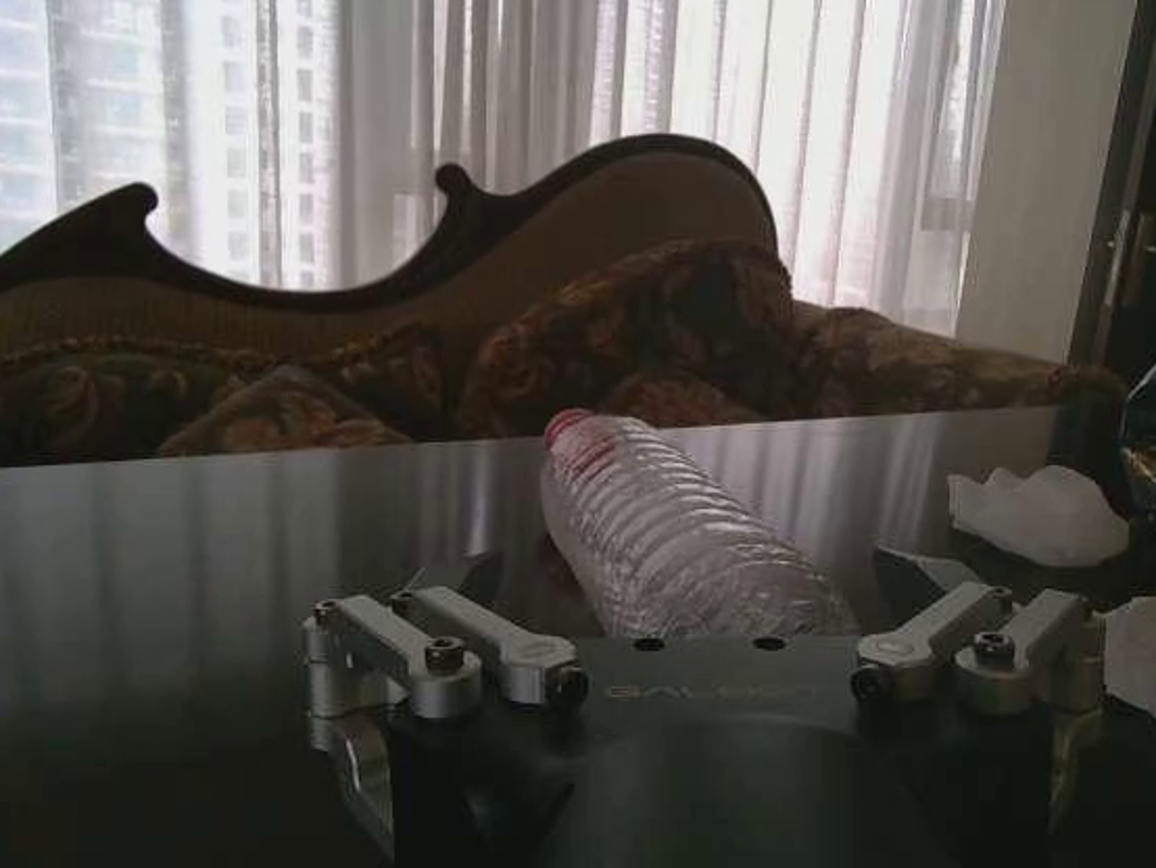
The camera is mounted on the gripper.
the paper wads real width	4 centimeters
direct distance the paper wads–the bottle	22 centimeters
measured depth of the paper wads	38 centimeters
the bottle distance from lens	24 centimeters
